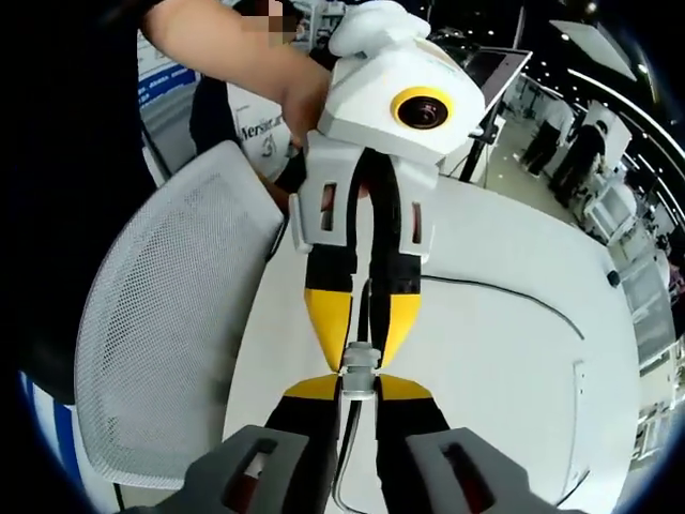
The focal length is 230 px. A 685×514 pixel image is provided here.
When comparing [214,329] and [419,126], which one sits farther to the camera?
[214,329]

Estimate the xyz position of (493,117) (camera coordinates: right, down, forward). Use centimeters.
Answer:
(37.5, -39.3, 41.2)

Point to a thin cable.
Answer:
[344,459]

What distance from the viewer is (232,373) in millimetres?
252

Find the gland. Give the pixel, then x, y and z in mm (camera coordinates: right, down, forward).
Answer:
[359, 376], at (4, 56, 106)

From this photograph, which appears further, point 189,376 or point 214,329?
point 214,329

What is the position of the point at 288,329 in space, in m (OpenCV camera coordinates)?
(-0.076, 0.076, 0.260)

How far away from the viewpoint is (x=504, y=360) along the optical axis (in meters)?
0.250

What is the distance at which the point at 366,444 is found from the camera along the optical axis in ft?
0.622

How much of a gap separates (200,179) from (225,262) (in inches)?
4.66

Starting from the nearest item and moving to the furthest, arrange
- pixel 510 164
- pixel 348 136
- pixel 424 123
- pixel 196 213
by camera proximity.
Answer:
pixel 424 123
pixel 348 136
pixel 196 213
pixel 510 164

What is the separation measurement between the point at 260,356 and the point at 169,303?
0.127 meters

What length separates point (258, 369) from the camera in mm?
227

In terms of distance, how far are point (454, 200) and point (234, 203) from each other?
415mm

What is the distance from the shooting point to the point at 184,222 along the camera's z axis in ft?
0.722

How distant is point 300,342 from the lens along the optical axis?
0.252 meters

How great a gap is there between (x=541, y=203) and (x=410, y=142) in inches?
112.54

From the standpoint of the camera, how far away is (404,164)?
0.415 ft

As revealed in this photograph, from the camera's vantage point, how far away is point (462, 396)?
22.4cm
